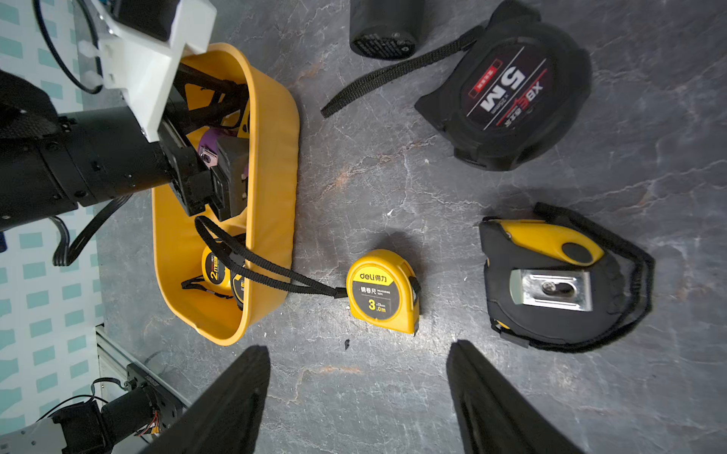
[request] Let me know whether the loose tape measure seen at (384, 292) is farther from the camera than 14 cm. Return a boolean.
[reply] True
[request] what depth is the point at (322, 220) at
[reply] 24.8 cm
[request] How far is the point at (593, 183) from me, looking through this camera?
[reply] 14.7 cm
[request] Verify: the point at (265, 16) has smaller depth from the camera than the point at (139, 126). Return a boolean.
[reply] False
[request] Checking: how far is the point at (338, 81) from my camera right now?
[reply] 22.7 cm
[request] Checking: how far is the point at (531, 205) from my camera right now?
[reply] 16.3 cm
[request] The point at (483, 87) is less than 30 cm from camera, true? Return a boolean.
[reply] True
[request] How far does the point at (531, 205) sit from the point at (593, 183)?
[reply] 3.2 cm
